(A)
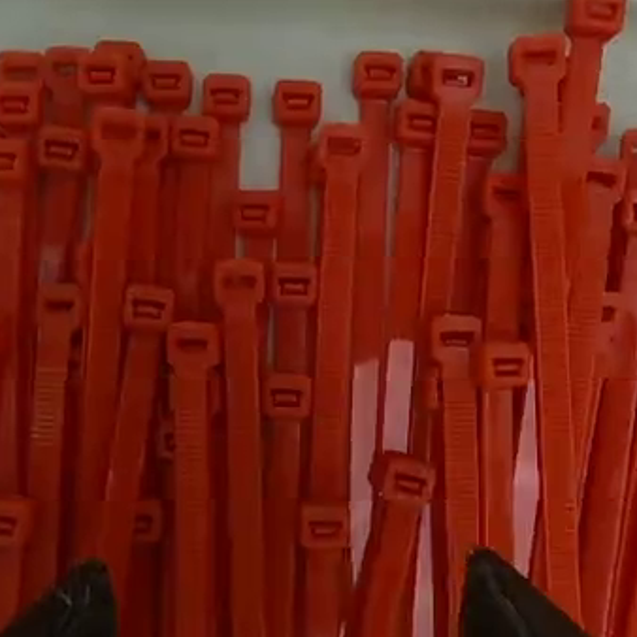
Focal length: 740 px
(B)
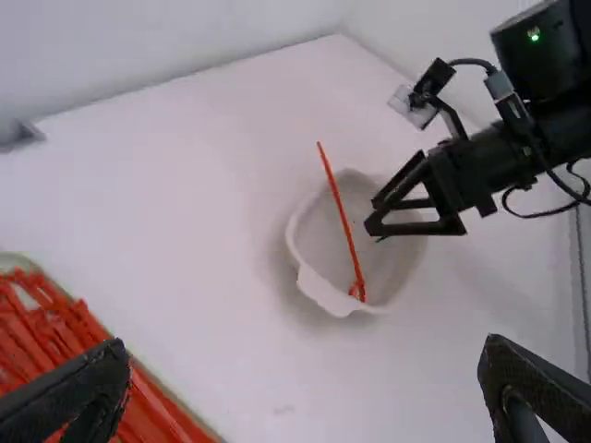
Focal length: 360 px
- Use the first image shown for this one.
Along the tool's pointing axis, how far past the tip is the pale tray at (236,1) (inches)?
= 3.4
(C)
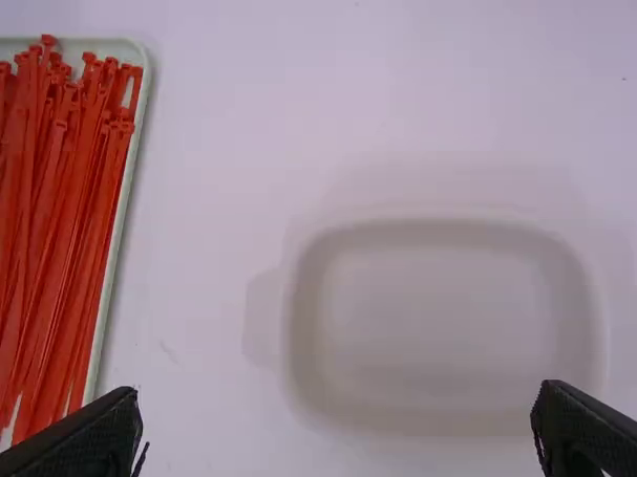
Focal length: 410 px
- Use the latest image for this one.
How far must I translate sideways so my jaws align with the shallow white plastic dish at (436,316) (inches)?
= right 2.6
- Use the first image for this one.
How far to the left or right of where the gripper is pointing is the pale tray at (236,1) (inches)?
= left 0.4
